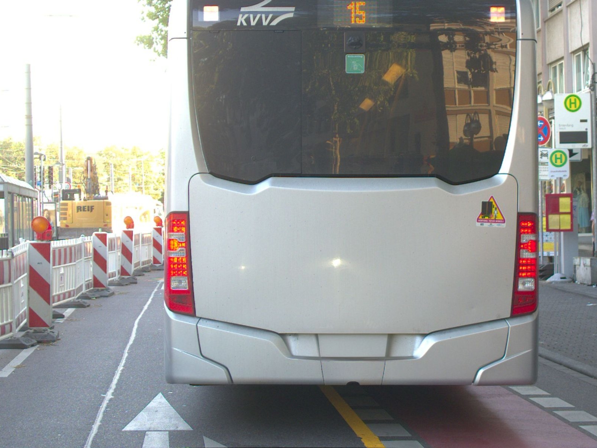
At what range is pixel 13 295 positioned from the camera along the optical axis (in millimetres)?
14122

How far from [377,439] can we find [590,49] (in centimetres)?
3030

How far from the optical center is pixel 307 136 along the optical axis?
26.9 ft

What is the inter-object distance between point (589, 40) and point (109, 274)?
1883cm

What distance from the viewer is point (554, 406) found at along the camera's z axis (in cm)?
1025

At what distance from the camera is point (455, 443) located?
8.53m

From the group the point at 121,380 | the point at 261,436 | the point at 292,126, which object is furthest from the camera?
the point at 121,380

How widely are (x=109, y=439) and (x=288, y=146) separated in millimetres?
2338

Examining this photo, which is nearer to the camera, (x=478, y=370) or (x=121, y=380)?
(x=478, y=370)

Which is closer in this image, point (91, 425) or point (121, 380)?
point (91, 425)

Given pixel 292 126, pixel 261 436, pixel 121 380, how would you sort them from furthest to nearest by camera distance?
pixel 121 380, pixel 261 436, pixel 292 126

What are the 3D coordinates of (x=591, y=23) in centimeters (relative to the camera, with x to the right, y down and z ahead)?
(843, -572, 3690)

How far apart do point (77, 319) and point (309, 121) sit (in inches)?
426

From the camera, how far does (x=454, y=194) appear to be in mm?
8162

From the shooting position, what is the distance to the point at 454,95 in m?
8.24

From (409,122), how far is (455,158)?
0.40m

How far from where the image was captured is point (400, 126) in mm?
8207

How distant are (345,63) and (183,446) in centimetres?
266

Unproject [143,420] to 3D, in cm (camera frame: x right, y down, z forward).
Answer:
(-114, 144, 944)

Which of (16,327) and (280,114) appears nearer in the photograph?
(280,114)

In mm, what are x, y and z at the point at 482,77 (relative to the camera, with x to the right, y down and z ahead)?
(1187, -941, 8276)

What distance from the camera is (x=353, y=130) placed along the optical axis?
8.17 meters

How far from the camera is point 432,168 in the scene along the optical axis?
8.22 m
